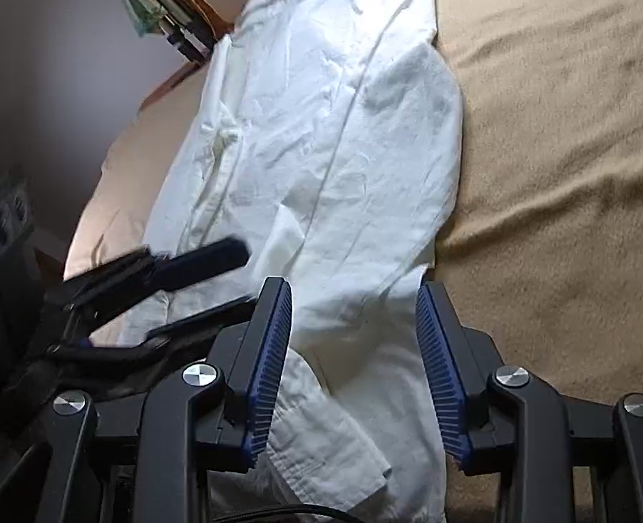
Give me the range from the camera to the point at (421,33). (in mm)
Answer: Around 301 mm.
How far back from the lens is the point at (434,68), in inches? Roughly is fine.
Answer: Around 11 in.
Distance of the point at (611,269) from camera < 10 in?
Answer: Yes.
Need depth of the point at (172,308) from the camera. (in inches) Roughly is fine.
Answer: Around 15 in.
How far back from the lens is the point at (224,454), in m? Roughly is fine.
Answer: Around 0.07 m.
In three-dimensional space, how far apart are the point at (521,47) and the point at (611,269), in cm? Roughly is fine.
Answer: Around 18 cm.
